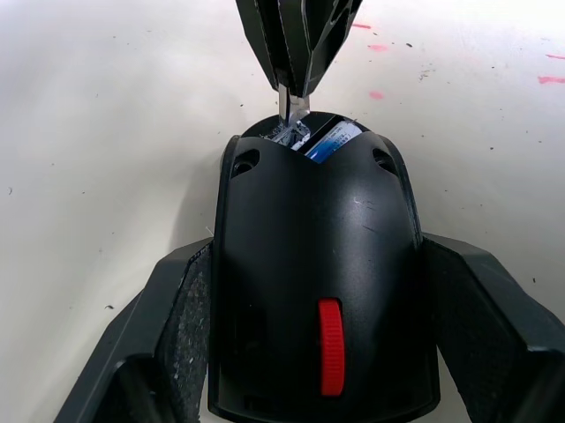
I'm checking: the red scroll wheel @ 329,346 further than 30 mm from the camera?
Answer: Yes
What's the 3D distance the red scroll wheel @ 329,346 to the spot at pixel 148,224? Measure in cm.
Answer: 7.3 cm
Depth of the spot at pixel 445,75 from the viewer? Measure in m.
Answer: 0.172 m
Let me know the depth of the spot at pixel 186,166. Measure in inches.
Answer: 5.1 in
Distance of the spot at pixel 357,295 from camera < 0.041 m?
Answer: No
